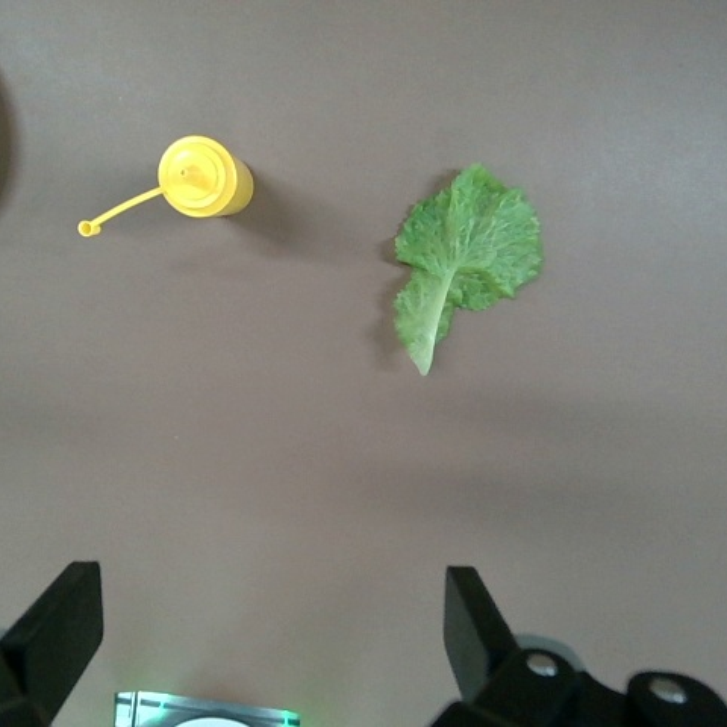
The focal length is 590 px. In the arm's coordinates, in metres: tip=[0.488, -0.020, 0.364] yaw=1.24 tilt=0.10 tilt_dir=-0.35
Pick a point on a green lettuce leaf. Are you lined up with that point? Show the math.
Green lettuce leaf: at (470, 243)
Where the gripper would land: (301, 342)
Error right in the image ≈ 0.142 m
Error up in the image ≈ 0.087 m
Image right, in the arm's axes = (cos(yaw), sin(yaw)) = (cos(1.24), sin(1.24)) = (0.325, 0.946)
Image up, in the arm's axes = (-sin(yaw), cos(yaw)) = (-0.946, 0.325)
Move = error right × image right + error up × image up = 0.142 × (0.325, 0.946) + 0.087 × (-0.946, 0.325) = (-0.036, 0.163) m
New position = tip + move = (0.488, -0.020) + (-0.036, 0.163) = (0.452, 0.143) m
Length of the move = √((-0.036)² + 0.163²) = 0.167 m
Lined up (within 0.02 m)? 0.167 ≥ 0.02, so no
